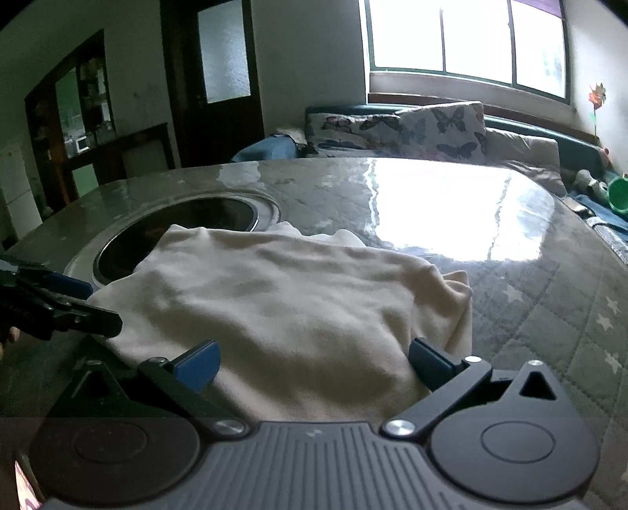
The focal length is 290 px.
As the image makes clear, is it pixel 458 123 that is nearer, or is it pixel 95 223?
pixel 95 223

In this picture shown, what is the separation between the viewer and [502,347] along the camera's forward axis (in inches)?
6.33

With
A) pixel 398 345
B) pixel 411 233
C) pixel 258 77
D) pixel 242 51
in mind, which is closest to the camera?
pixel 398 345

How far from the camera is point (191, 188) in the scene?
519mm

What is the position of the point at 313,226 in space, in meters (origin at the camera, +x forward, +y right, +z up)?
(0.322, -0.003, 0.051)

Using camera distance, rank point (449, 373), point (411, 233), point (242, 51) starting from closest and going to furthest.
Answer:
1. point (449, 373)
2. point (411, 233)
3. point (242, 51)

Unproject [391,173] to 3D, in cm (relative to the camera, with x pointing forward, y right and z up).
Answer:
(47.9, 13.3, 17.3)

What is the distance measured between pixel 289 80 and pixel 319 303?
215.5cm

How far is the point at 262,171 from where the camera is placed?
54.6cm

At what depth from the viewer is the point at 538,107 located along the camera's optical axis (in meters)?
1.746

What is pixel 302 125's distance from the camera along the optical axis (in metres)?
1.951

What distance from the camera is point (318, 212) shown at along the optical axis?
0.353 m

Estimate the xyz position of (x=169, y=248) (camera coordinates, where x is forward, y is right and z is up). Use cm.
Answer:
(25.3, -14.0, 2.2)

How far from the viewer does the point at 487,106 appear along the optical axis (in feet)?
5.719

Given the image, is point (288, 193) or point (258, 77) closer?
point (288, 193)

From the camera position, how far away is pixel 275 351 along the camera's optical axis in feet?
0.476

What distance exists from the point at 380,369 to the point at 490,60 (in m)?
3.041

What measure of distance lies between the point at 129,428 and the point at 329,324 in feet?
0.386

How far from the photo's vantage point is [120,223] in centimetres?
41.7

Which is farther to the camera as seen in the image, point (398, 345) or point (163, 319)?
point (163, 319)

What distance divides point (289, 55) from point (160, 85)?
120.8 centimetres

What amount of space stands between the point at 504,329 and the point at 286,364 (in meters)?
0.153

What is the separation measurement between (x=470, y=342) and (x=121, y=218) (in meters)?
0.544
